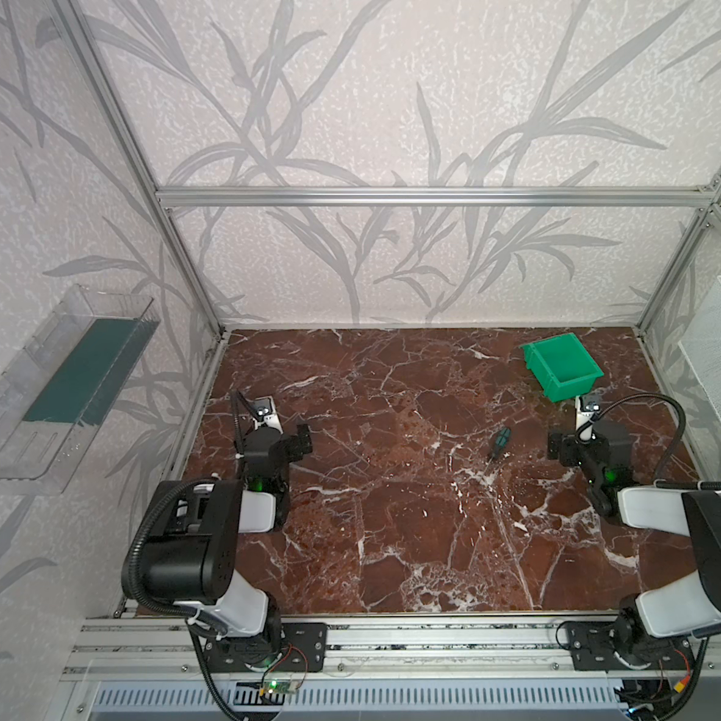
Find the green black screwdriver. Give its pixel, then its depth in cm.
(504, 437), 99.7 cm
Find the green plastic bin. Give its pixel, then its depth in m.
(561, 366), 1.052 m
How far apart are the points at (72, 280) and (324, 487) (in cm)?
58.6
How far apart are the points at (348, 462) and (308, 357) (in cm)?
33.1
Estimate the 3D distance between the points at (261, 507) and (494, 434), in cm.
55.1
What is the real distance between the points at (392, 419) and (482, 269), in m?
0.45
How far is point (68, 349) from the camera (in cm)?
74.6
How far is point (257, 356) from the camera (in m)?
1.18
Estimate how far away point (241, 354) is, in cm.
118.3
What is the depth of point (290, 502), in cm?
76.1
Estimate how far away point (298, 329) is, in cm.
124.6
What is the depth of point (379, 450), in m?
1.00
